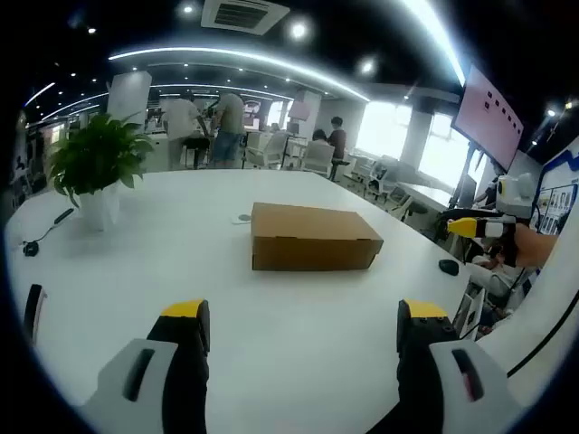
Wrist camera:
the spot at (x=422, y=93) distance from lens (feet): 9.6
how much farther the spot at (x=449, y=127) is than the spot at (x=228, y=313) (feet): 8.8
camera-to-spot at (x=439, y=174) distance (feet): 11.2
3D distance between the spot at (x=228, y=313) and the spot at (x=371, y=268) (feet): 1.2
